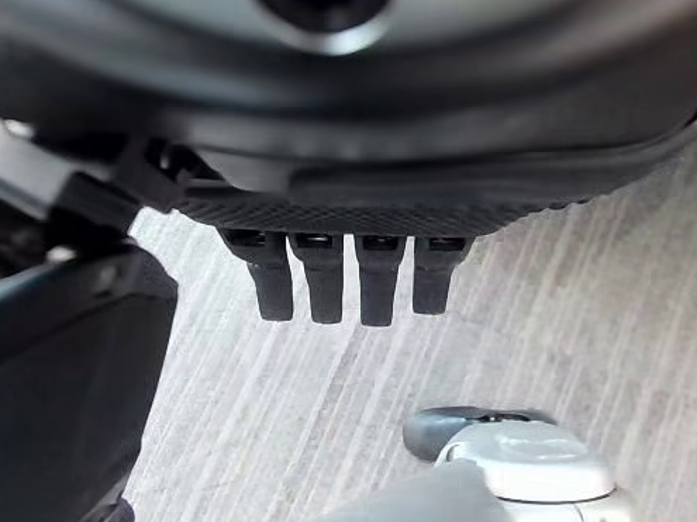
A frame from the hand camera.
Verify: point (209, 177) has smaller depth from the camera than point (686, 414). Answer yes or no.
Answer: Yes.
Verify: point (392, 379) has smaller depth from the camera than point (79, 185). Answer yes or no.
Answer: No.
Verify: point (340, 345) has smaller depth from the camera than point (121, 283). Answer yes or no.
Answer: No.
